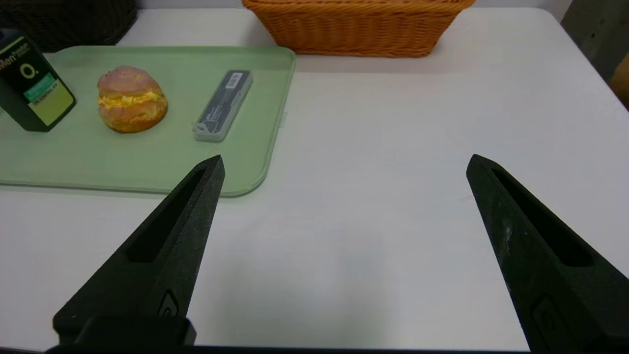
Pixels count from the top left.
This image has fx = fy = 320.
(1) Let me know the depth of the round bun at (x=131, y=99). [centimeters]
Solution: 35.6 centimeters.
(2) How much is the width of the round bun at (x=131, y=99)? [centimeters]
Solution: 7.3 centimeters.
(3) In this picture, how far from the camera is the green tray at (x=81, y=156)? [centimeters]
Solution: 36.0 centimeters.
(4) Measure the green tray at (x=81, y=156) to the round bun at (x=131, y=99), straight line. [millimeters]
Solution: 88 millimeters.
